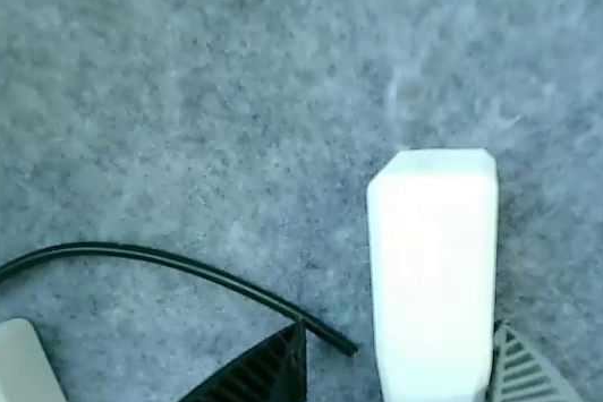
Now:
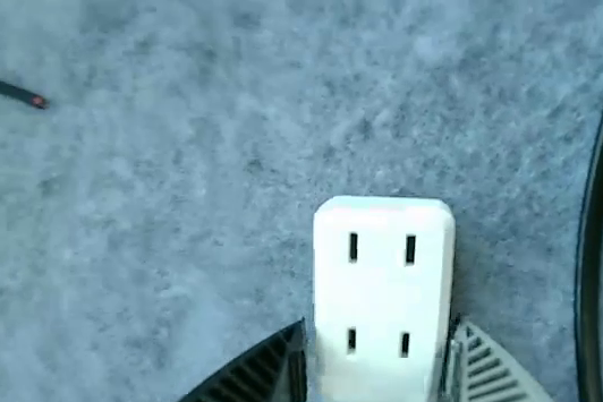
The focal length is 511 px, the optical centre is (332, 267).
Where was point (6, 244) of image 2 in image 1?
out of view
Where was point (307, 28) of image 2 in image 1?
out of view
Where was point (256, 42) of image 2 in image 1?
out of view
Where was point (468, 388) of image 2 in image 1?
on the gripper
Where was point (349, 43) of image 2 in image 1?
out of view
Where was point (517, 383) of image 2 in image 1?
on the gripper
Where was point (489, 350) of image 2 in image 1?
on the gripper
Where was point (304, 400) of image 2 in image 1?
on the gripper
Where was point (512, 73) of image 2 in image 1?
out of view
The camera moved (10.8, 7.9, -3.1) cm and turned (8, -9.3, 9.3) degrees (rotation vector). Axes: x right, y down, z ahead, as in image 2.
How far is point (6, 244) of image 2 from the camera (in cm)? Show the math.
In image 1: out of view, so can't triangulate
Estimated depth ≈ 16.0 cm
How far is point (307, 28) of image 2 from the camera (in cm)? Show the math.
In image 1: out of view, so can't triangulate
Estimated depth ≈ 12.2 cm
